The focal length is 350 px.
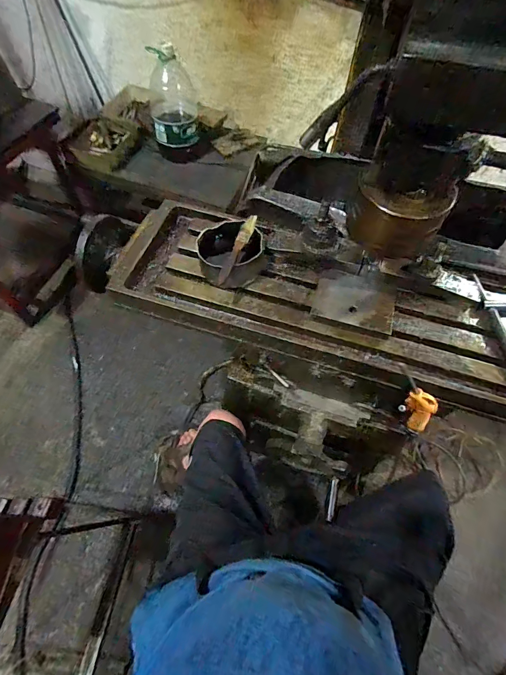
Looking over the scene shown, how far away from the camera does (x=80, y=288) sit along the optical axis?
63.17 inches

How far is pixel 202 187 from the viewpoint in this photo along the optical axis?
1.591 m

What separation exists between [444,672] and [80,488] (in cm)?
127.4

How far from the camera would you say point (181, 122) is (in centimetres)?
135.9

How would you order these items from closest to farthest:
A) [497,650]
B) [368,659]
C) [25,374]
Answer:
[368,659] → [497,650] → [25,374]

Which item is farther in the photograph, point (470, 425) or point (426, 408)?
point (470, 425)

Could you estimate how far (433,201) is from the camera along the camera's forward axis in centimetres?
44.4

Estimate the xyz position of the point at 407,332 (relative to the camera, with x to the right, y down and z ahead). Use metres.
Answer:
(0.243, -0.008, 0.554)

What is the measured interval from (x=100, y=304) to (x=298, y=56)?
4.305 ft

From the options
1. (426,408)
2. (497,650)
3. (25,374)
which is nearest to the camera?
(426,408)

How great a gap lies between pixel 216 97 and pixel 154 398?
142.0 centimetres

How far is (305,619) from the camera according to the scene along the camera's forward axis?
0.351 metres

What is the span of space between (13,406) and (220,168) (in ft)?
4.321

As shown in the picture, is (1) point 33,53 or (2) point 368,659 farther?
(1) point 33,53

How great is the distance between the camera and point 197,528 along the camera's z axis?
589 mm

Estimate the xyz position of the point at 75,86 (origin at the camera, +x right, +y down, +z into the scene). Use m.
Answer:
(-0.886, -1.254, 1.759)

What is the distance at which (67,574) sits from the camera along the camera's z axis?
43.68 inches

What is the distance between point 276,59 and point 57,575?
2.024 metres

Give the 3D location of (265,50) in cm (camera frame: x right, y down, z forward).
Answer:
(4.9, -116.1, 142.3)

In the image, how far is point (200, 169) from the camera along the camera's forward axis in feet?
5.084

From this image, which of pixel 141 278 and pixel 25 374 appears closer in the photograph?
pixel 141 278

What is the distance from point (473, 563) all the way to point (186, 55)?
7.386ft

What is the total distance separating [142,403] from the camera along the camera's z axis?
1392 millimetres
